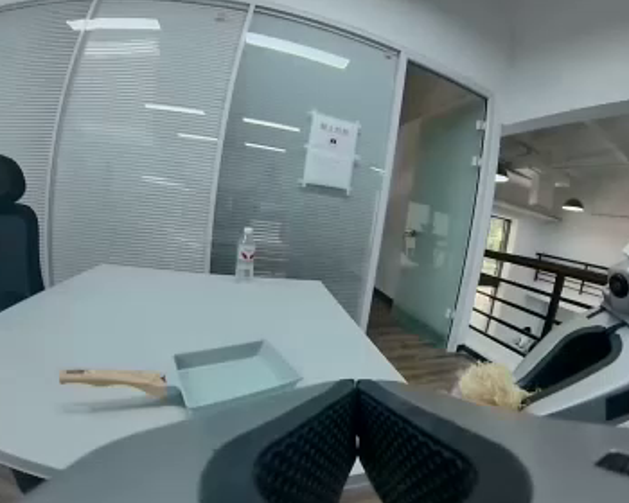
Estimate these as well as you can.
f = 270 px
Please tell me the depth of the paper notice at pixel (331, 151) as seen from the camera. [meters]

Roughly 1.592 meters.

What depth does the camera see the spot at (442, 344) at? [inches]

Roughly 80.9 inches.

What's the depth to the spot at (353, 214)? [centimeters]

Roughly 168.2 centimeters.

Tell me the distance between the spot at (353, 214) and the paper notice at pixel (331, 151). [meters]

Roughly 0.412 meters.

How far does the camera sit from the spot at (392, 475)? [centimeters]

Roughly 7.6 centimeters.

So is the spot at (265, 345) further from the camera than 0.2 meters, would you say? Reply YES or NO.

YES.

